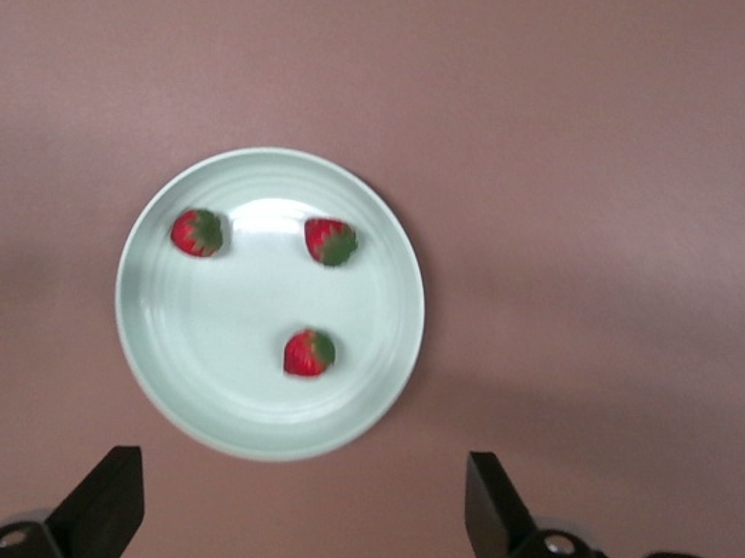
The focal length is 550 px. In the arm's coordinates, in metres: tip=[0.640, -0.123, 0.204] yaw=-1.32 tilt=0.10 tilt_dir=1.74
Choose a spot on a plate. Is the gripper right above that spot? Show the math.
Plate: at (270, 303)
Spot straight below the gripper: (356, 344)
Error right in the picture ≈ -0.057 m
Error up in the picture ≈ 0.027 m
Picture right, in the arm's axes = (cos(yaw), sin(yaw)) = (cos(-1.32), sin(-1.32)) = (0.248, -0.969)
Picture up, in the arm's axes = (-sin(yaw), cos(yaw)) = (0.969, 0.248)
Move = error right × picture right + error up × picture up = -0.057 × (0.248, -0.969) + 0.027 × (0.969, 0.248) = (0.012, 0.062) m
Goal = tip + move = (0.640, -0.123) + (0.012, 0.062) = (0.652, -0.061) m
Length of the move = √(0.012² + 0.062²) = 0.063 m
Lined up (within 0.02 m)? 0.063 ≥ 0.02, so no
